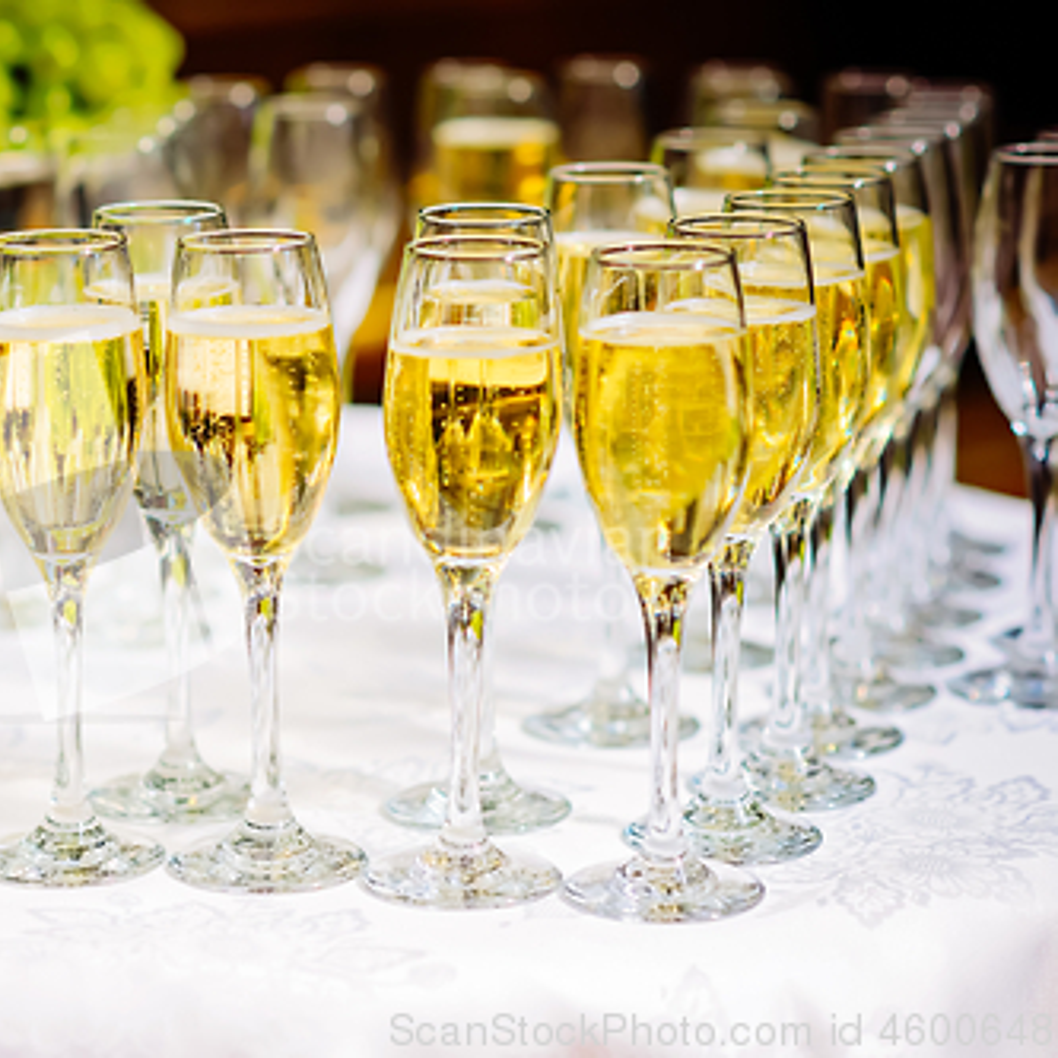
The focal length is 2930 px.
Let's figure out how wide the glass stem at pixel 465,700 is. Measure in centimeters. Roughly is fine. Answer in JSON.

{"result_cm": 1}

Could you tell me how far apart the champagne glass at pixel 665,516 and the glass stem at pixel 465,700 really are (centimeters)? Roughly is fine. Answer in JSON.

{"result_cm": 9}

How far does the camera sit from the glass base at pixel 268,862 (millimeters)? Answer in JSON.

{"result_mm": 942}

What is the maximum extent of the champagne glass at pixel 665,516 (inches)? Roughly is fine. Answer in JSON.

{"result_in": 8}

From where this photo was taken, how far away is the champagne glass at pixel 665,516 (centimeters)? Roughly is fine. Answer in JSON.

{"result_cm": 89}

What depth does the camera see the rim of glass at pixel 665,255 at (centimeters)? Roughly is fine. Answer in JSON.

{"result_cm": 88}

